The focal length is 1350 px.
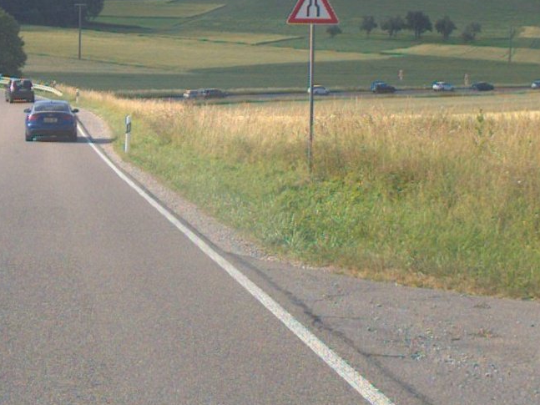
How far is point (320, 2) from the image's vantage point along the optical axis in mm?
21972

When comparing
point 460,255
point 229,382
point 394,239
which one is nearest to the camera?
point 229,382

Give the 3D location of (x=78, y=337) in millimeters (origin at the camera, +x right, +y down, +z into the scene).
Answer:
(-1254, 849, 8811)

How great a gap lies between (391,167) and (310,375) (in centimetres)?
1002

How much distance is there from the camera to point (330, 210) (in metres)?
18.0

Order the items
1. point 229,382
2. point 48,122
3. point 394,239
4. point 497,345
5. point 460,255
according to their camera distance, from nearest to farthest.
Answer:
1. point 229,382
2. point 497,345
3. point 460,255
4. point 394,239
5. point 48,122

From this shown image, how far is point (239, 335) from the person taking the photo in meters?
9.06

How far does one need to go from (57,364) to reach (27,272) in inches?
171

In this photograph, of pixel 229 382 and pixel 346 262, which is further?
pixel 346 262

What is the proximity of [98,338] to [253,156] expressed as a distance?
798 inches

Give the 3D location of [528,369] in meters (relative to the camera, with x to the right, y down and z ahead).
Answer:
(1.52, 0.94, 8.43)

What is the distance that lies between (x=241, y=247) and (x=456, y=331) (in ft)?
19.4

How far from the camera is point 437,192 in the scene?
1622 centimetres

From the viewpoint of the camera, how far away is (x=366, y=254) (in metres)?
13.6

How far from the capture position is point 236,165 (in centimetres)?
2838

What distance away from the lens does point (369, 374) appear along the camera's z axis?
797 cm

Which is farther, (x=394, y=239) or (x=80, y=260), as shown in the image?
(x=394, y=239)

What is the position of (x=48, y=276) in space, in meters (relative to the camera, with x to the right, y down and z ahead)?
(-1.94, 0.63, 11.78)

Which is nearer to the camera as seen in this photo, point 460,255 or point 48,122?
point 460,255

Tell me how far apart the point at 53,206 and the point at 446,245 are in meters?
7.94

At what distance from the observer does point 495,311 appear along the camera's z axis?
10.6 m

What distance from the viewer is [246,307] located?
406 inches

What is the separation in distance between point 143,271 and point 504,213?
3.93m
